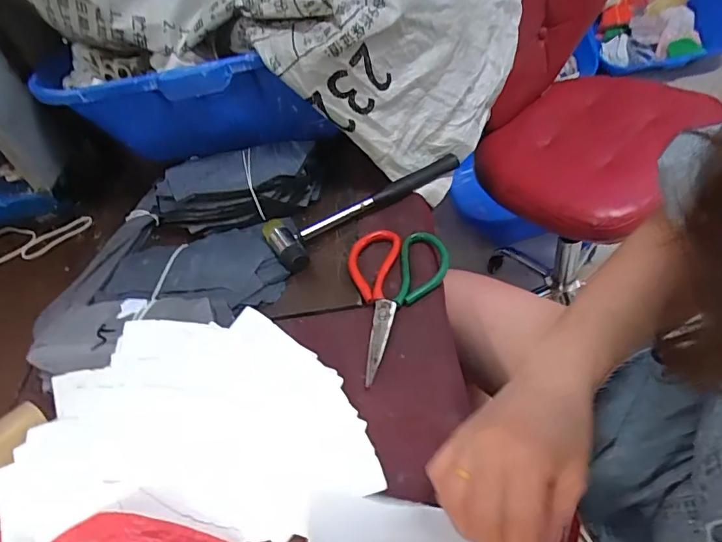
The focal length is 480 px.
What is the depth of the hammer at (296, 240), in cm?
60.8
